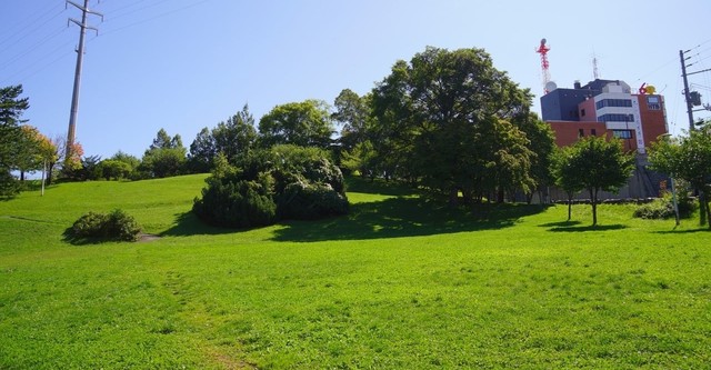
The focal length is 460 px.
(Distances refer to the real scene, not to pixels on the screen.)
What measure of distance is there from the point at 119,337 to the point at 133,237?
2362cm

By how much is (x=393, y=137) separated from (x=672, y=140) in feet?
82.4

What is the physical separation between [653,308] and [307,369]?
6375 mm

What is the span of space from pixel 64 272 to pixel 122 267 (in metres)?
1.92

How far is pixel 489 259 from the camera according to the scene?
14.6m

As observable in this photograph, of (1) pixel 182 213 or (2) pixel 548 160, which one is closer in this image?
(1) pixel 182 213

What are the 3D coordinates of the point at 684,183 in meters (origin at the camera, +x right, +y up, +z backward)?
(25.62, 0.09, -35.56)

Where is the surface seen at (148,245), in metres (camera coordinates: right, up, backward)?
(-12.33, -3.57, -27.22)

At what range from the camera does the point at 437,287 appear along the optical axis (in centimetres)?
1118

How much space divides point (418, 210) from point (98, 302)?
3468 centimetres

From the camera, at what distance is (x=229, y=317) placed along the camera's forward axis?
9773mm

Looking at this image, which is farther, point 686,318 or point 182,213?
point 182,213

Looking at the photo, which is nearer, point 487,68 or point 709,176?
point 709,176

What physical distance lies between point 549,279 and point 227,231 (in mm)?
26856

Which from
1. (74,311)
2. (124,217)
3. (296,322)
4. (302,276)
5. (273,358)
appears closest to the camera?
(273,358)

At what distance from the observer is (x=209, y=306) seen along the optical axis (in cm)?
1088

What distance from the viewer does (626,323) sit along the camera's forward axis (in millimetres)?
7750

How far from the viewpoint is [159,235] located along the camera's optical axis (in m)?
31.8

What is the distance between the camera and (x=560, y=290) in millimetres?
10062

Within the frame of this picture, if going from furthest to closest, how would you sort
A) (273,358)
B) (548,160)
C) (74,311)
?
(548,160), (74,311), (273,358)

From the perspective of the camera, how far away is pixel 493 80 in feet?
142

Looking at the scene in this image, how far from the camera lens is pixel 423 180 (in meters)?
41.4

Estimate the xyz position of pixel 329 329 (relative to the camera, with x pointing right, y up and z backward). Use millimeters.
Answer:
(-486, -2689, -8516)
